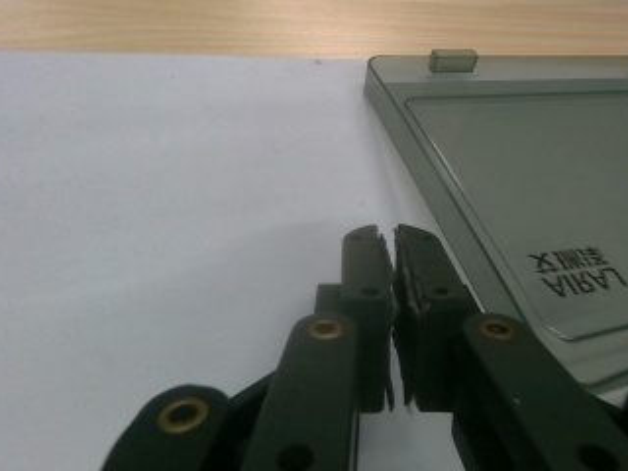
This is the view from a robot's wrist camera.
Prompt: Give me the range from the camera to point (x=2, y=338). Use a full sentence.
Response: Point (x=2, y=338) lies at roughly 0.108 m from the camera.

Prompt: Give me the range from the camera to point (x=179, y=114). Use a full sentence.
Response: Point (x=179, y=114) lies at roughly 0.151 m from the camera.

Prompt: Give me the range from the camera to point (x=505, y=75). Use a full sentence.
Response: Point (x=505, y=75) lies at roughly 0.184 m from the camera.

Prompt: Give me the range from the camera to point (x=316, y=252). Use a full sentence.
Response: Point (x=316, y=252) lies at roughly 0.131 m from the camera.

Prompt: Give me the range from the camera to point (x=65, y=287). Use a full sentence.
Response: Point (x=65, y=287) lies at roughly 0.116 m from the camera.

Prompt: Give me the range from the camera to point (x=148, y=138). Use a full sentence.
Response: Point (x=148, y=138) lies at roughly 0.144 m from the camera.

